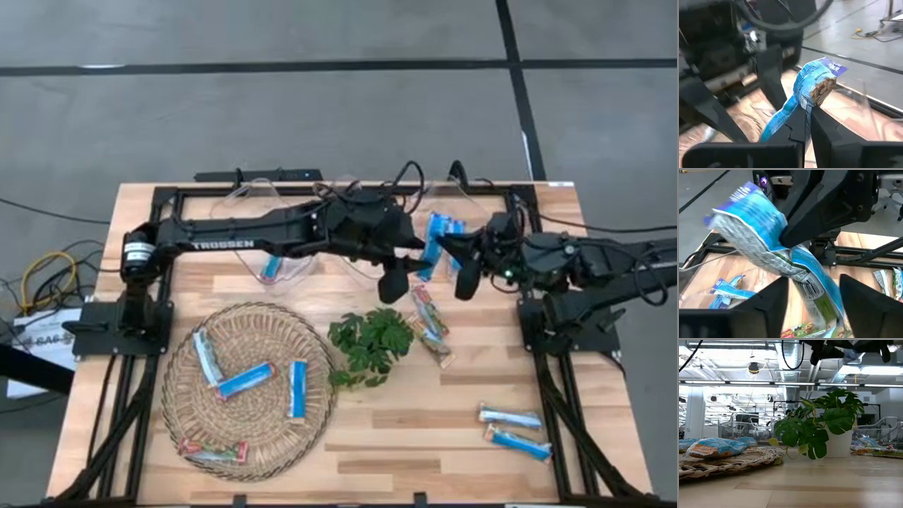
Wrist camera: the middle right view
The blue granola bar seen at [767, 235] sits 4.7cm from the gripper's fingertips.
